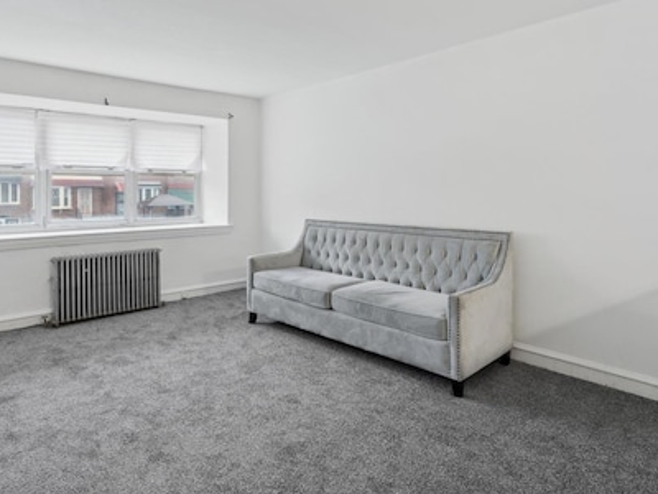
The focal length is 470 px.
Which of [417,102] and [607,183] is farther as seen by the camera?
[417,102]

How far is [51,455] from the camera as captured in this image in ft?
7.40

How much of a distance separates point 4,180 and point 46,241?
796 millimetres

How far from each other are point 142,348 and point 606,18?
411cm

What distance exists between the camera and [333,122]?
4.96 meters

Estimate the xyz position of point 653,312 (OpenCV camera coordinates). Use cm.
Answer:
(200, 39, 307)

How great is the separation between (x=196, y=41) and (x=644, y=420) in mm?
3891

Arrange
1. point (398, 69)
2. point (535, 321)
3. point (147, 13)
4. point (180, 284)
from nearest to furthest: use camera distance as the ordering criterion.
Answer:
point (147, 13) → point (535, 321) → point (398, 69) → point (180, 284)

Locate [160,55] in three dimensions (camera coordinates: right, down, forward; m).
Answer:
(-1.48, -1.68, 3.86)

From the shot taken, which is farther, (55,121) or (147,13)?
(55,121)

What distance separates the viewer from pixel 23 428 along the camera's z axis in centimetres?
248

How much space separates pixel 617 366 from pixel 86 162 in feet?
16.6

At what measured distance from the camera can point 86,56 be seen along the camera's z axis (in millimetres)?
3847

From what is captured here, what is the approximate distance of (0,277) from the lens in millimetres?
4069

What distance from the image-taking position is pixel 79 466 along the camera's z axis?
7.13 feet

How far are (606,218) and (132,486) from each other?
10.4ft

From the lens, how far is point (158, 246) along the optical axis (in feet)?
16.8

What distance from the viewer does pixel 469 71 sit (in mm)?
3801

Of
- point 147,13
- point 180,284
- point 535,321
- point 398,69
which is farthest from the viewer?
point 180,284

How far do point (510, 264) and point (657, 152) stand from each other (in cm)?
117

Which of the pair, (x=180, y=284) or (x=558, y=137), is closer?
(x=558, y=137)

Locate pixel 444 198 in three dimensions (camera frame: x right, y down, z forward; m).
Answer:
(0.99, -0.43, 4.07)

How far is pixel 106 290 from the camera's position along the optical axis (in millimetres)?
4569
